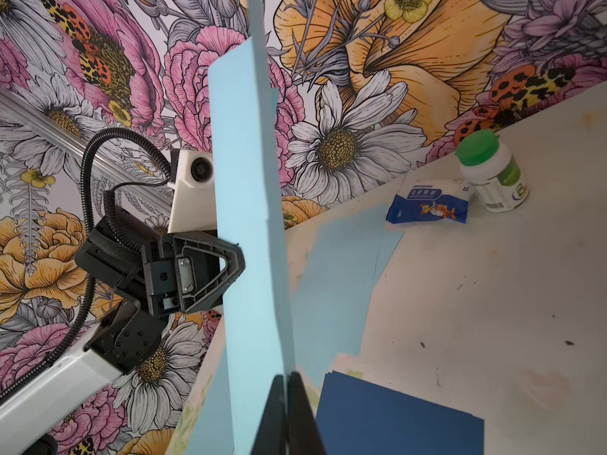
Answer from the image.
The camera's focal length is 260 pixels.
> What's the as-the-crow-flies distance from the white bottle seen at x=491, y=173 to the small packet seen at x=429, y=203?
10.7cm
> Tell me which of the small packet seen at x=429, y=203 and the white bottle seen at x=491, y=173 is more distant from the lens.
the small packet
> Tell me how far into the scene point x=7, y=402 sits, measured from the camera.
25.0cm
